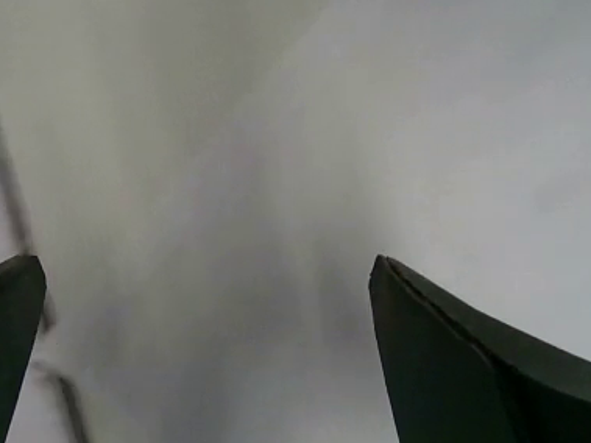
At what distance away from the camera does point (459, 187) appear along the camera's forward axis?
8.76 inches

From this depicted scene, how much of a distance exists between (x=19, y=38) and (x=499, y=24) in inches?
7.54

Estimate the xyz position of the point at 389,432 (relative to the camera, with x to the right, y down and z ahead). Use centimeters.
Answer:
(3.5, 7.9, 23.6)

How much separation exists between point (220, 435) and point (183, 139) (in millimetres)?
121

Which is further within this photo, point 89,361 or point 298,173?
point 89,361

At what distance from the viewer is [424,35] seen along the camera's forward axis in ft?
0.72

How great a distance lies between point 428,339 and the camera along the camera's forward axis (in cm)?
11.2

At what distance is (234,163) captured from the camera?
0.777 feet

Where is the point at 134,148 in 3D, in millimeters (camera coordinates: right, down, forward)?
(-66, -30, 244)

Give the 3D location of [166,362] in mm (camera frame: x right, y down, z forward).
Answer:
(-54, 58, 250)

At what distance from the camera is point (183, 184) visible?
0.792 ft

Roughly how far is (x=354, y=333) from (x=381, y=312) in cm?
9.2

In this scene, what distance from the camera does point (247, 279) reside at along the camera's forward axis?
240 mm

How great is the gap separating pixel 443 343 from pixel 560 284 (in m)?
0.13

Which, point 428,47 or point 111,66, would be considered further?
point 111,66

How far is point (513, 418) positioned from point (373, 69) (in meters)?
0.16

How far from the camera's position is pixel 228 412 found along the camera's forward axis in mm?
247

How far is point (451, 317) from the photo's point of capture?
4.22 inches

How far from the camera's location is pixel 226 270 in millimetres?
242

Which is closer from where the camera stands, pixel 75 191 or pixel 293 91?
pixel 293 91

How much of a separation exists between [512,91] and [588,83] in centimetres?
2.4
